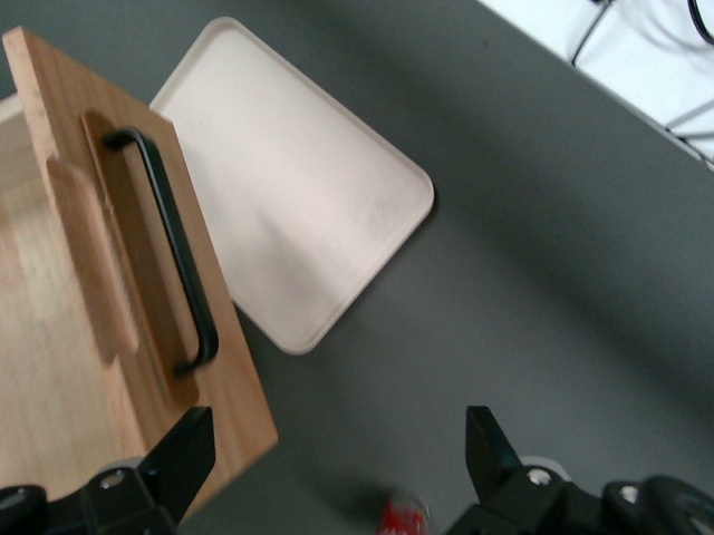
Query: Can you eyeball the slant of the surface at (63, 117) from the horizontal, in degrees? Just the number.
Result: 89
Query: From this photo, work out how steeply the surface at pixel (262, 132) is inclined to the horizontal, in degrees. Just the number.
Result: 0
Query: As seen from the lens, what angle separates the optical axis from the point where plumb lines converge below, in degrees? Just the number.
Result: 14
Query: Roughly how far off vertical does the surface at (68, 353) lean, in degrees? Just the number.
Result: 88
